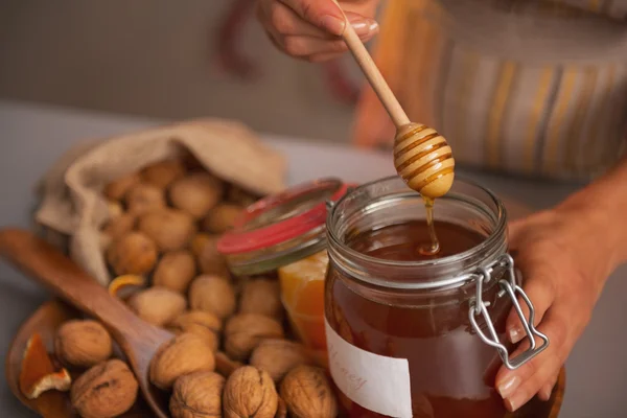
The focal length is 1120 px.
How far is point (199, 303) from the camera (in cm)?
71.2
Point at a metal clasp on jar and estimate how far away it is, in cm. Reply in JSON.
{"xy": [512, 295], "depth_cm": 55.5}
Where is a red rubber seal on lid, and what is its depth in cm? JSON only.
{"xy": [282, 218], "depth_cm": 68.2}
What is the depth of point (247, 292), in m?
0.705
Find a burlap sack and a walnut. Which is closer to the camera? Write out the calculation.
Burlap sack: at (133, 155), depth ≈ 79.1 cm
Walnut: at (180, 360), depth ≈ 64.1 cm
Depths: 64.1 < 79.1
Answer: walnut
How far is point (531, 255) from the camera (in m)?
0.619
